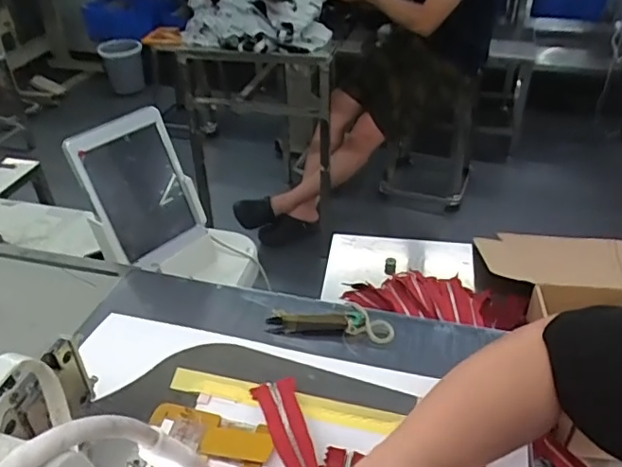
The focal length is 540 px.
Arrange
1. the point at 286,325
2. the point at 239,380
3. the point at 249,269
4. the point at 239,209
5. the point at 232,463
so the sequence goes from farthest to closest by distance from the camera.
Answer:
the point at 239,209 > the point at 249,269 > the point at 286,325 > the point at 239,380 > the point at 232,463

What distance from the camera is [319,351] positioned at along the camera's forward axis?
0.557 m

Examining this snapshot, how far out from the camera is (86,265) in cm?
69.3

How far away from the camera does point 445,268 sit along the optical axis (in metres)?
1.201

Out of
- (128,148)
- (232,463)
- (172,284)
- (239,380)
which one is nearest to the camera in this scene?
(232,463)

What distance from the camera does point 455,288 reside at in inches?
36.93

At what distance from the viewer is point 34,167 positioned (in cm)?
184.9

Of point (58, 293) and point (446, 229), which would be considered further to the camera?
point (446, 229)

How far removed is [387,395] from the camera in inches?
20.16

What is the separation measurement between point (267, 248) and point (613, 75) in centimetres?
146.4

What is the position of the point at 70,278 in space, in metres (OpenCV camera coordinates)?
(-0.301, 0.056, 0.680)

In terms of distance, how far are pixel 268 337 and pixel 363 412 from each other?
133 millimetres

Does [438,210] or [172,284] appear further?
[438,210]

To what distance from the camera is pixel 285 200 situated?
213.3cm

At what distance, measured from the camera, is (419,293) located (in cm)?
88.6

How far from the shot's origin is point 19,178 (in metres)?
1.820

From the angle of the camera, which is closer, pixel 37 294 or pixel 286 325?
pixel 286 325

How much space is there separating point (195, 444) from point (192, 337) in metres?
0.138

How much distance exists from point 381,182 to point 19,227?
1546 mm

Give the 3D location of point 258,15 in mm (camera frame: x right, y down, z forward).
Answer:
(-189, -784, 1955)

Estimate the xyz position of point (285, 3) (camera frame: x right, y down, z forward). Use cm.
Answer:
(-9.3, -82.7, 195.3)

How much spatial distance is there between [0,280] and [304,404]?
0.436m

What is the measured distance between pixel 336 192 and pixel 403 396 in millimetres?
1697
